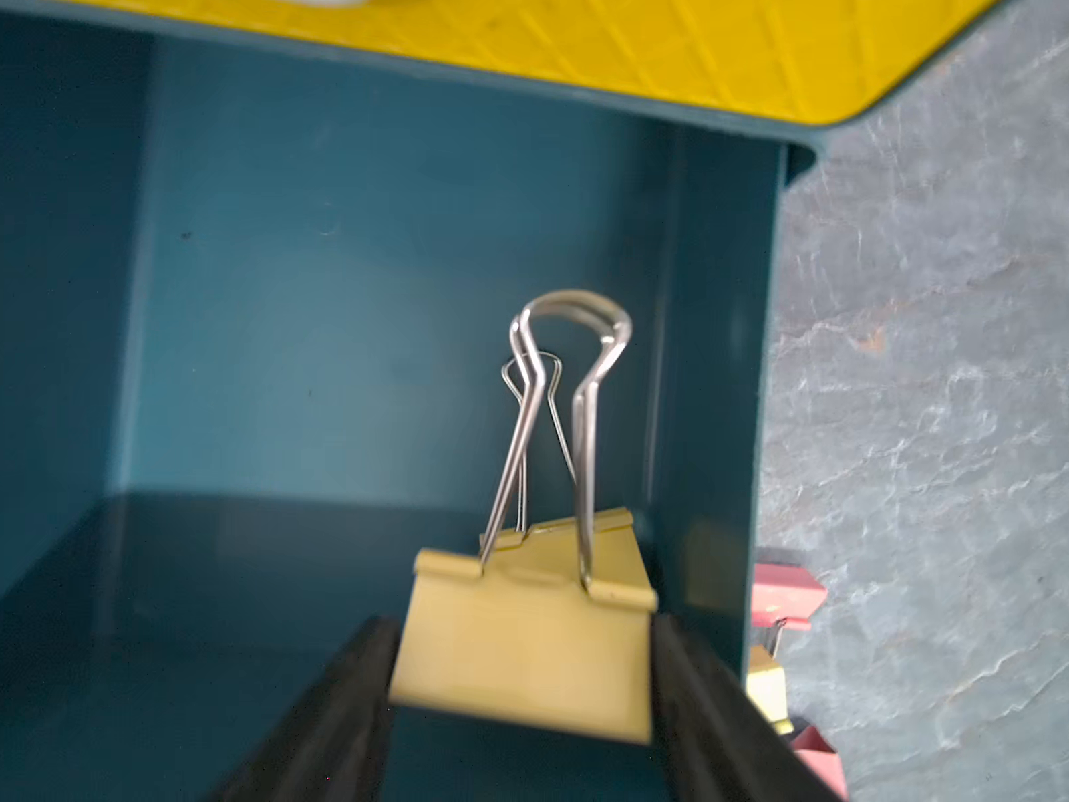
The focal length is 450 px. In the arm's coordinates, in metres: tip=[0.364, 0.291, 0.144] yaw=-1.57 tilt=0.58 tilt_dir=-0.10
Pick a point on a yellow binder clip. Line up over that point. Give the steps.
Yellow binder clip: pixel (529, 645)
Going straight down, the gripper lands at: (523, 647)
Gap right in the image ≈ 0.001 m
Gap up in the image ≈ 0.004 m
Image right, in the arm's axes = (cos(yaw), sin(yaw)) = (cos(-1.57), sin(-1.57)) = (0.001, -1.000)
Image up, in the arm's axes = (-sin(yaw), cos(yaw)) = (1.000, 0.001)
Move = gap right × image right + gap up × image up = 0.001 × (0.001, -1.000) + 0.004 × (1.000, 0.001) = (0.004, -0.001) m
Target = tip + move = (0.364, 0.291) + (0.004, -0.001) = (0.368, 0.290) m
Length of the move = √(0.004² + (-0.001)²) = 0.004 m
Lined up already (within 0.02 m)? 0.004 < 0.02, so yes
